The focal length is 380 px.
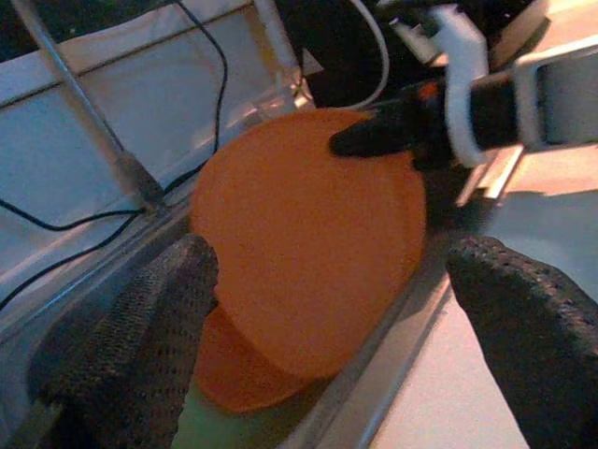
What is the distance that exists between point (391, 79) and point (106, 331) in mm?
538

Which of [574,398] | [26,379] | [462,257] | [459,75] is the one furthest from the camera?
[26,379]

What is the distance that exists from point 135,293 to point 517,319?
0.246 ft

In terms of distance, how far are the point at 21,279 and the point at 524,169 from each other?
561 mm

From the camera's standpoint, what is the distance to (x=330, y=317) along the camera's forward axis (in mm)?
303

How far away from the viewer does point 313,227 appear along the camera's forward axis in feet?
1.06

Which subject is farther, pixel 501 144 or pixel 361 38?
pixel 361 38

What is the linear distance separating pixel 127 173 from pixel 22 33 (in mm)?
186

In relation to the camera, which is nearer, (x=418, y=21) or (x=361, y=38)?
(x=418, y=21)

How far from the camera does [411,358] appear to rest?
200 millimetres

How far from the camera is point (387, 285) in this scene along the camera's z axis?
0.950 feet

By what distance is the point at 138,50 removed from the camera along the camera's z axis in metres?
0.53

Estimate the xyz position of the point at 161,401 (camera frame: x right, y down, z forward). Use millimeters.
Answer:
(-26, 31, 68)

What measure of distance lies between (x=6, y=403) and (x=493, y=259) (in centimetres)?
39.2

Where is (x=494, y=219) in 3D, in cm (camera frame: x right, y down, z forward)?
(13.6, -0.8, 26.6)

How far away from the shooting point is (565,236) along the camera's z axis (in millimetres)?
231

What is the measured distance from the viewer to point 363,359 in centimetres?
21.2

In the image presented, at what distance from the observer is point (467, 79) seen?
0.23m

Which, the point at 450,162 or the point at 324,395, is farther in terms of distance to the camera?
the point at 450,162

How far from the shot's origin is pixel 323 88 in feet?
1.99

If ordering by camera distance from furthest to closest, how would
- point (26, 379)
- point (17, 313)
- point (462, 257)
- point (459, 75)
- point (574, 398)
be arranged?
point (17, 313) > point (26, 379) > point (459, 75) > point (462, 257) > point (574, 398)

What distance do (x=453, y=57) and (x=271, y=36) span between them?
47.4cm

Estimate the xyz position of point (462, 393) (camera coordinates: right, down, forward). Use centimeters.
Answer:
(7.5, 7.7, 17.7)
